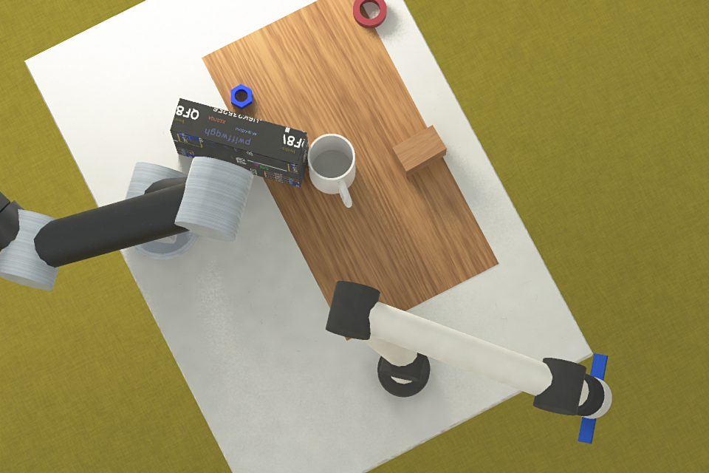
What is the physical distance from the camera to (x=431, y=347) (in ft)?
12.031

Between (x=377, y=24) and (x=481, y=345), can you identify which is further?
(x=377, y=24)

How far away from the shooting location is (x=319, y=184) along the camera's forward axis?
415.5cm

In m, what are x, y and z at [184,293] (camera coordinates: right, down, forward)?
(-0.260, 0.086, 4.176)

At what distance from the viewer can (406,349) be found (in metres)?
3.881

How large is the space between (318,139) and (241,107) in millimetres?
168

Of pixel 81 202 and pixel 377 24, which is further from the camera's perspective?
pixel 81 202

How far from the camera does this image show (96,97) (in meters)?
4.232

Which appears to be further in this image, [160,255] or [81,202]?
[81,202]

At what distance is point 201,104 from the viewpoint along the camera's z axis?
4.055 meters

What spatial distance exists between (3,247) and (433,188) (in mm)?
672

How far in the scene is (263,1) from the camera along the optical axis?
425.8cm

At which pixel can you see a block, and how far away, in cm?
(419, 151), 416.4 cm

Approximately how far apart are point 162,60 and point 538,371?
90.1 centimetres

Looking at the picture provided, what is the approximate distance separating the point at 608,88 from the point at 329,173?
0.960 metres

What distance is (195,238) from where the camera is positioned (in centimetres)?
416.8

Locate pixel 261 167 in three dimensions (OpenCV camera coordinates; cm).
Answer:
(-14.0, -10.4, 413.1)

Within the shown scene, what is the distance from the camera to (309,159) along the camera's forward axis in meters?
4.118
